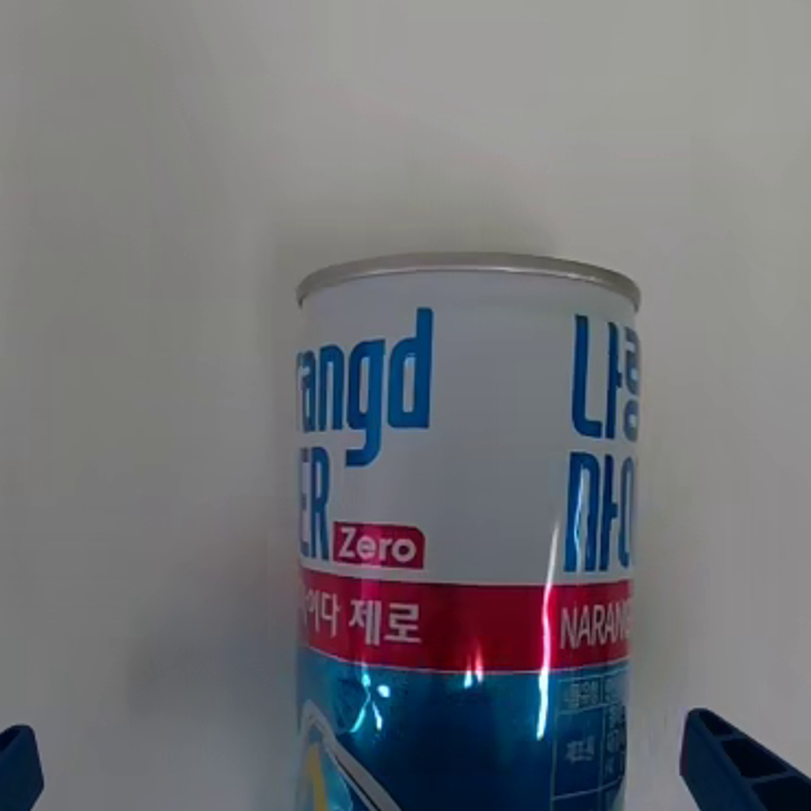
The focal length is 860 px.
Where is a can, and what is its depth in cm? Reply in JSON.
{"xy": [461, 737], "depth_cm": 11.1}
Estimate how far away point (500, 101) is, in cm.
16.4
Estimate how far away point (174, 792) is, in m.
0.15
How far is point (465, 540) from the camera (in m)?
0.11
